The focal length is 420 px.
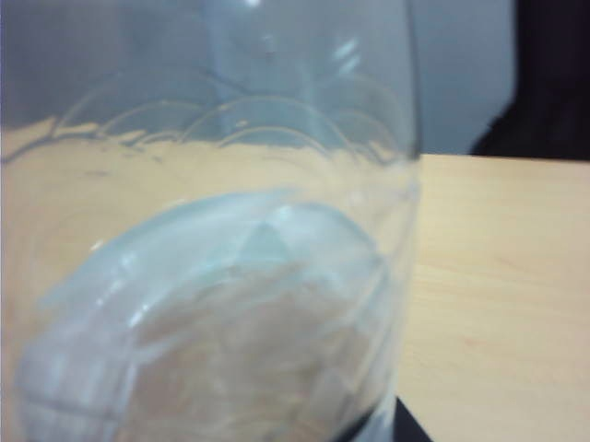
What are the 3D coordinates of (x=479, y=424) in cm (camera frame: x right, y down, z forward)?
(8.2, 9.3, 19.1)

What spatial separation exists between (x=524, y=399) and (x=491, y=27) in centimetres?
151.8

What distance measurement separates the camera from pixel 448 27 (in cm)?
143.4

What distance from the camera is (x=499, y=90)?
1.50 m

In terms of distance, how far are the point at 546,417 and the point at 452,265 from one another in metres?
0.12

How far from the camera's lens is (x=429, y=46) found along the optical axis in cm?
146.6

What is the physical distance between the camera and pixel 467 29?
142.9cm

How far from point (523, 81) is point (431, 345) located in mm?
1056

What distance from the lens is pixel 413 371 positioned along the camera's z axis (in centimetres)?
21.7

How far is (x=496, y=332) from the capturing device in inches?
9.45

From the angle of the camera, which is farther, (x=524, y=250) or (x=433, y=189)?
(x=433, y=189)

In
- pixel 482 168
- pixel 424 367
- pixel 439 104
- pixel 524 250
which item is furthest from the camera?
pixel 439 104

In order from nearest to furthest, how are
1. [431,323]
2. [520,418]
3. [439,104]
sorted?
[520,418] → [431,323] → [439,104]

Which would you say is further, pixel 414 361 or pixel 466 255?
pixel 466 255

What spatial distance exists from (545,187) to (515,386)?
258mm

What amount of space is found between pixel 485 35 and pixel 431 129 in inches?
13.80

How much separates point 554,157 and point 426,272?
85.4 centimetres

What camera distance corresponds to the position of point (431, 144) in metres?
1.61

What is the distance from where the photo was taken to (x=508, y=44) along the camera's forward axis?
4.700ft

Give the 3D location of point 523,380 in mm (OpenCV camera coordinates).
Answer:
(112, 81, 212)

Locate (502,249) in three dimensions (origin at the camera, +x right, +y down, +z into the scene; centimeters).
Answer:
(15.0, 2.2, 31.2)

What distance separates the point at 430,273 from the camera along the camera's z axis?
28.7cm

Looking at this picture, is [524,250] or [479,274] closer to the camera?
[479,274]
